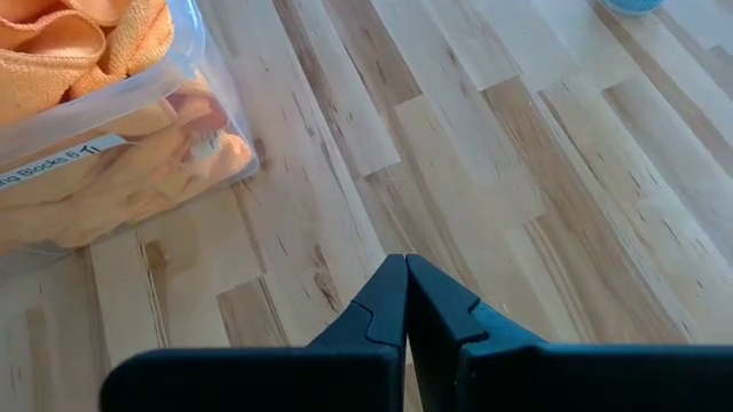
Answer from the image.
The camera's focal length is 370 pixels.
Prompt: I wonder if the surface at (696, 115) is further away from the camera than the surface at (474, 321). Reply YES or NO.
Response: YES

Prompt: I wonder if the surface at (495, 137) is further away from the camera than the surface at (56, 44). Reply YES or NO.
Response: YES

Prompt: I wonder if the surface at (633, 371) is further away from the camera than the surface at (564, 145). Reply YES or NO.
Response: NO

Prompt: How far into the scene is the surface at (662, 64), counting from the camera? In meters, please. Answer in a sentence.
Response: The estimated depth of the surface at (662, 64) from the camera is 0.32 meters.

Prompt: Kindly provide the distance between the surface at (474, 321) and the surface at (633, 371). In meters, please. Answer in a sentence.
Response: A straight line from the surface at (474, 321) to the surface at (633, 371) would be 0.03 meters long.

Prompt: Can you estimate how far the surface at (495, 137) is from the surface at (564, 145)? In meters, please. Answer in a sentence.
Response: A string stretched from the surface at (564, 145) to the surface at (495, 137) would measure 0.06 meters.

